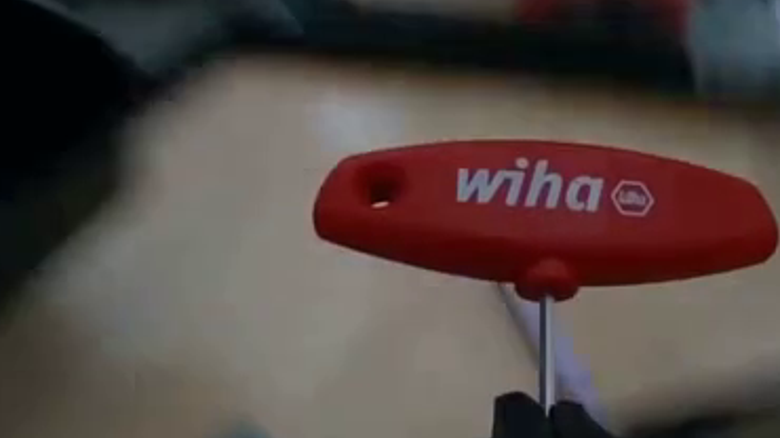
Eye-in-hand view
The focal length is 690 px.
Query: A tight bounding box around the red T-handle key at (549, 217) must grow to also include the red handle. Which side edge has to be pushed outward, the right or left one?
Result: Left
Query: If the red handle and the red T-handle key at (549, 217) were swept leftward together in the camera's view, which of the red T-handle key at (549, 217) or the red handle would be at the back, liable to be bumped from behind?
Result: The red T-handle key
